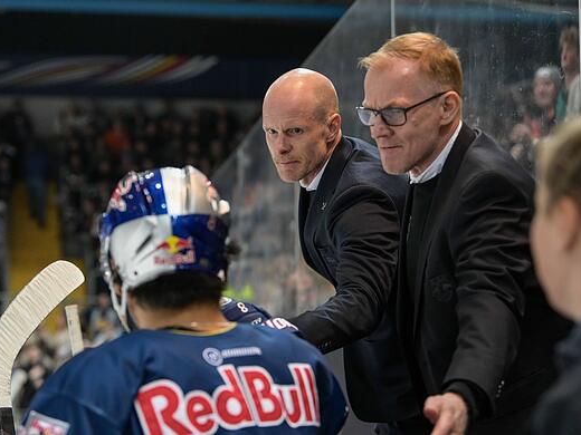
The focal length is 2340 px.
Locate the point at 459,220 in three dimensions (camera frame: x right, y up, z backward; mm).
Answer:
(274, -5, -3795)

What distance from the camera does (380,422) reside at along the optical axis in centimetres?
437

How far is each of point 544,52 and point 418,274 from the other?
2.96ft

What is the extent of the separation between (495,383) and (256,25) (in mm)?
20948

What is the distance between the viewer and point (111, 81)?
29.9 meters

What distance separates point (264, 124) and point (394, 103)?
3.33 feet

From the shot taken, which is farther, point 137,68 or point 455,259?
point 137,68

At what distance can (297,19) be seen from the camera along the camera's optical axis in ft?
78.3

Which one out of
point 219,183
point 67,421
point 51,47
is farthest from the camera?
point 51,47

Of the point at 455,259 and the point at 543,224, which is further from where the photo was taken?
the point at 455,259

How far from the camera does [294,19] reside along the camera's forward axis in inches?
942

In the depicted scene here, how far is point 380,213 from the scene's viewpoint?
14.7 feet

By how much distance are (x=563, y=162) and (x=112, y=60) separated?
1045 inches

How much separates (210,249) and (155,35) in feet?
68.2

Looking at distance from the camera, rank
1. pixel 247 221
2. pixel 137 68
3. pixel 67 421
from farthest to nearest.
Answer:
pixel 137 68, pixel 247 221, pixel 67 421

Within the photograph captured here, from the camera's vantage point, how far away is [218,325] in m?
2.93

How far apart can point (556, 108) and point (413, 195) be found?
490mm

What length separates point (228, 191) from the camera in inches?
590

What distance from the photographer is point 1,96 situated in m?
31.2

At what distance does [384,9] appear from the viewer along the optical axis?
7.22 meters

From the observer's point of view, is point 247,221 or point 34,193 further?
point 34,193

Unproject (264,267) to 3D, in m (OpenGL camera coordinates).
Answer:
(-0.13, -0.25, -11.99)

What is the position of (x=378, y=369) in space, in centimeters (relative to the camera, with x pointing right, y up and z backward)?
(16, -28, -436)
